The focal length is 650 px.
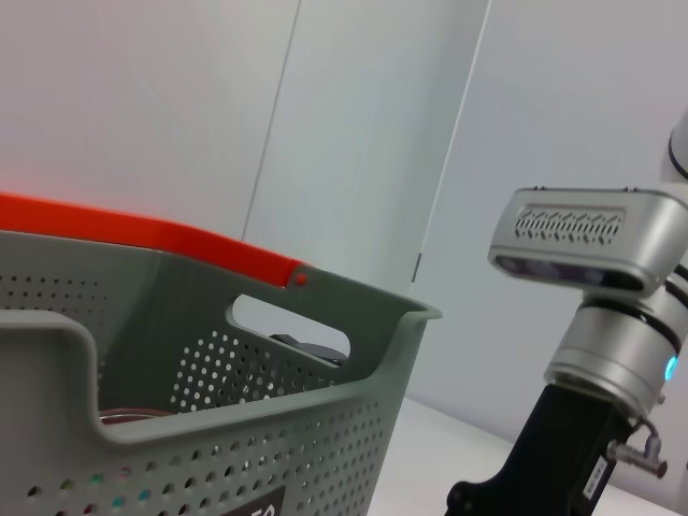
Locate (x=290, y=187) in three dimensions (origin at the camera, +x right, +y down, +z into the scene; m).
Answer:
(-0.047, -0.075, 0.656)

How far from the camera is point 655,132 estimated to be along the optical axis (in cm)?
81.3

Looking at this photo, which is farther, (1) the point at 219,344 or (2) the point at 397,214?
(2) the point at 397,214

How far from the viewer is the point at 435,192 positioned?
93.0cm

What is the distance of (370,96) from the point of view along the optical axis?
72.5 centimetres

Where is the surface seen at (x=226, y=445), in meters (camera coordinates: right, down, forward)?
(-0.042, 0.069, 0.246)

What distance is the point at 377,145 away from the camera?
2.511ft

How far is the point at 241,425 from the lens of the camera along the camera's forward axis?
24.6 cm

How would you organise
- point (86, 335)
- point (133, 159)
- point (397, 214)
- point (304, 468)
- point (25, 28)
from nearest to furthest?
point (86, 335), point (304, 468), point (25, 28), point (133, 159), point (397, 214)

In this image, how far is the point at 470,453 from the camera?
778mm

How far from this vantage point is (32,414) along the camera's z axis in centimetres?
17.7

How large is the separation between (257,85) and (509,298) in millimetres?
480

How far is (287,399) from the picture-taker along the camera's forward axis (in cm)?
27.2

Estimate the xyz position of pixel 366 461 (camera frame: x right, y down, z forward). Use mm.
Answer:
(16, 113, 371)

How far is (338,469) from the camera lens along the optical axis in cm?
33.7

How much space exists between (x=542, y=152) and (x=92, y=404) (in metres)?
0.789

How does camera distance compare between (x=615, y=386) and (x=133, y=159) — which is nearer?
(x=615, y=386)

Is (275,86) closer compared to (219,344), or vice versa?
(219,344)

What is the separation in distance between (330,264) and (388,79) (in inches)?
8.73

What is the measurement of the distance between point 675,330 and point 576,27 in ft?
2.114

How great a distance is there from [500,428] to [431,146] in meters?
0.392

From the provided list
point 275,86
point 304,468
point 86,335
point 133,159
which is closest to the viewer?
point 86,335

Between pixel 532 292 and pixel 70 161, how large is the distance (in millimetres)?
622
